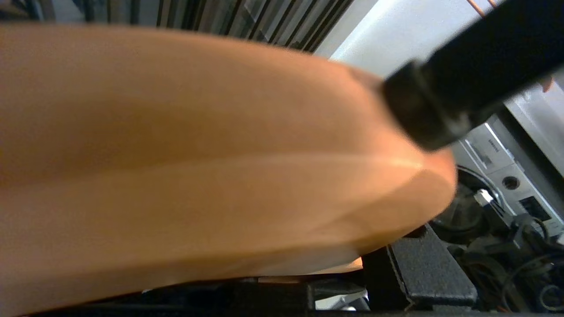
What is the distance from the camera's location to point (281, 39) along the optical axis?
4.169 ft

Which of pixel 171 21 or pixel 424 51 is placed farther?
pixel 424 51

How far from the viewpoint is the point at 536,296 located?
18.23 inches

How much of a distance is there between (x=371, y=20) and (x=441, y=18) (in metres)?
0.295

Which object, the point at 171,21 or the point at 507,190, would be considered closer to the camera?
the point at 171,21

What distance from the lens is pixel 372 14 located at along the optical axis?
1319 mm

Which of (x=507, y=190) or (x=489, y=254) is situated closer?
(x=489, y=254)

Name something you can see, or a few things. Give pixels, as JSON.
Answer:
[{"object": "wooden hanger", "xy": [198, 154]}]

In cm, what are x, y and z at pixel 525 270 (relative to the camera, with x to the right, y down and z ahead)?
(38.9, 17.9, 46.6)

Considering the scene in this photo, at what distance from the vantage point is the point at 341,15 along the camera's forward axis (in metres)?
1.364

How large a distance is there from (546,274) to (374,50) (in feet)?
3.947

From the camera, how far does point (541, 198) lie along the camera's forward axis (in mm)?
1107

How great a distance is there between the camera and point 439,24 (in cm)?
120.5

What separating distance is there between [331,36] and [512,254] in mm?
1284

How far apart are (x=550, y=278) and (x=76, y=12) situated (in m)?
1.025

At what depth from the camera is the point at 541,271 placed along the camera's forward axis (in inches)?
17.91

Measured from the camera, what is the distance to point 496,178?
3.860 ft

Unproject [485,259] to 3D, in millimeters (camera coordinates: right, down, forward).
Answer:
(350, 174, 503)
